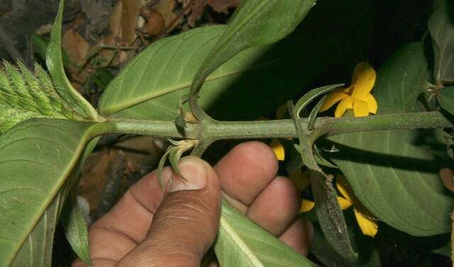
### Is the yellow flower located at (342,200) or the point at (247,13) the nearer one?
the point at (247,13)

### How do the small green leaf located at (76,229) and the point at (368,176) compare, which is closer to the camera?
the small green leaf located at (76,229)

### Work out how far the pale green stem segment is from the camera's viewpoint. Measure in inches.
11.5 inches

### What distance separates the point at (75,217) from the camera, in inches?
11.3 inches

### Say the depth of the point at (168,57). Measure in inches.
12.5 inches

